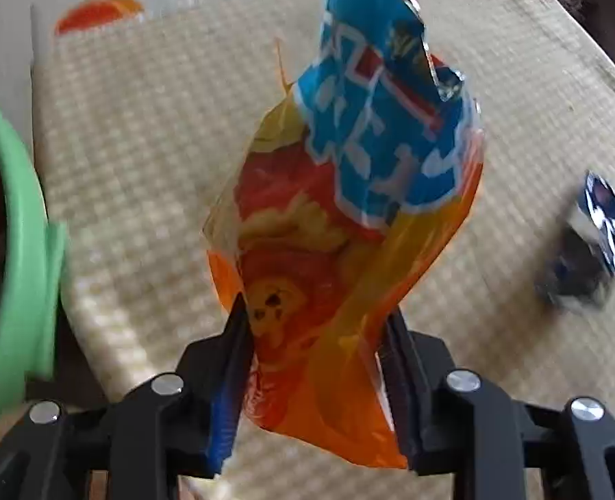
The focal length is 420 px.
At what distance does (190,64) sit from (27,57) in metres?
0.352

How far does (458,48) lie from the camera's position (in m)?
0.302

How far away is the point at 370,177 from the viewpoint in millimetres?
81

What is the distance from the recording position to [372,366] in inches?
3.99

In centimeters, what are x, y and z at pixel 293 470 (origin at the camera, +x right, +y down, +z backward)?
(-0.7, 10.3, -17.7)

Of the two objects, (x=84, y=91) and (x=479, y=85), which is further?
(x=479, y=85)

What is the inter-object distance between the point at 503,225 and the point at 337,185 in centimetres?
19.9

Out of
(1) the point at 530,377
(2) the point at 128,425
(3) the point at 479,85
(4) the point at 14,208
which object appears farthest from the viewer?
(3) the point at 479,85

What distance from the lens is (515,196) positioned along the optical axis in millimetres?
257

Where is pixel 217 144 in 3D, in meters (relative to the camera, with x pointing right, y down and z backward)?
(-0.051, -0.058, -0.229)

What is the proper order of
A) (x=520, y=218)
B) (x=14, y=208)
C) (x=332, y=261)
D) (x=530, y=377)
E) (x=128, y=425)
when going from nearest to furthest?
1. (x=128, y=425)
2. (x=332, y=261)
3. (x=14, y=208)
4. (x=530, y=377)
5. (x=520, y=218)

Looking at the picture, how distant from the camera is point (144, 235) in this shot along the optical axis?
0.199 m

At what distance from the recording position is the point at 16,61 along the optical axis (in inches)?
15.74

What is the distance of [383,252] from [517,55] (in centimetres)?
33.7

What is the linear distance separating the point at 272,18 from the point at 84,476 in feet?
0.979

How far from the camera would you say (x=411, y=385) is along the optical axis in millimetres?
83

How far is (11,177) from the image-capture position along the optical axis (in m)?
0.164

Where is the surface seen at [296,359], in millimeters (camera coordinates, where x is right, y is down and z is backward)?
(-3, 27, -100)

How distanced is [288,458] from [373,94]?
0.164 m

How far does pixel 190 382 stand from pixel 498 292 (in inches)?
7.84

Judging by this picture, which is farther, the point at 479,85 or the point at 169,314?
the point at 479,85

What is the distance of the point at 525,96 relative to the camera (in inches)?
11.70

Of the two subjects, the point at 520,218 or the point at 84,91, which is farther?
the point at 520,218
